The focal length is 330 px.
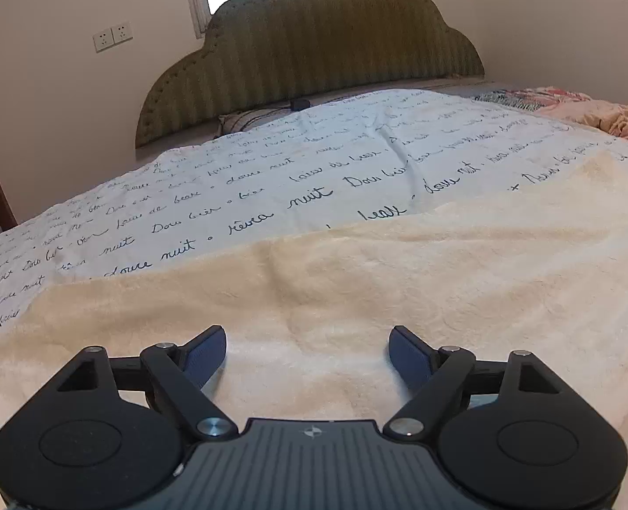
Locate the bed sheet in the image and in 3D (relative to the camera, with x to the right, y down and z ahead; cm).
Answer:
[272, 171], at (-5.2, -10.3, 39.4)

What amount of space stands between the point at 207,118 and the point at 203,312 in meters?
1.344

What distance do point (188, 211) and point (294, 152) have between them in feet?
0.595

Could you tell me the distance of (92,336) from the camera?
0.609 ft

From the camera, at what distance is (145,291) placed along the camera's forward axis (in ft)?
0.659

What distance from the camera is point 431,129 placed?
449mm

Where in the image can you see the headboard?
[311,48]

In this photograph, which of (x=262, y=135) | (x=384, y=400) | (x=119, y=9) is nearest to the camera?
(x=384, y=400)

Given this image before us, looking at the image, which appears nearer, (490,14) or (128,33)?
(128,33)

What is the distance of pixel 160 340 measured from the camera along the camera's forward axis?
0.585 feet

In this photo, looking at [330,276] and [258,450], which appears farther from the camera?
[330,276]

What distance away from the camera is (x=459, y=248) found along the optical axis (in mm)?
200

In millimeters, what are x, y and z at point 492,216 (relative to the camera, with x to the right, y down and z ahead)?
(137, -29, 223)

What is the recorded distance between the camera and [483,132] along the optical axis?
418mm

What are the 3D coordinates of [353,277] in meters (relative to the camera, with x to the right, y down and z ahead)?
(0.024, 0.014, 0.199)

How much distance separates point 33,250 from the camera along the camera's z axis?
356 mm

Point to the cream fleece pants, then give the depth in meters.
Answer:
(360, 276), 0.198 meters

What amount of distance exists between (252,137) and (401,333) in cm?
55.3

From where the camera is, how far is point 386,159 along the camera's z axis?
14.11 inches

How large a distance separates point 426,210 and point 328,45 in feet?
4.884
